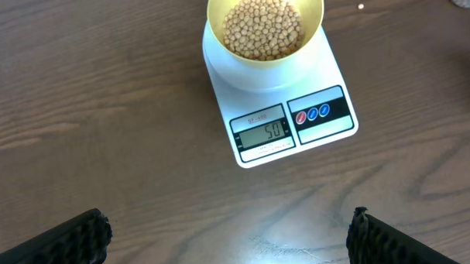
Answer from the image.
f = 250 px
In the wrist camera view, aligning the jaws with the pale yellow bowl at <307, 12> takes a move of 8.5 centimeters to the right and 7.7 centimeters up.
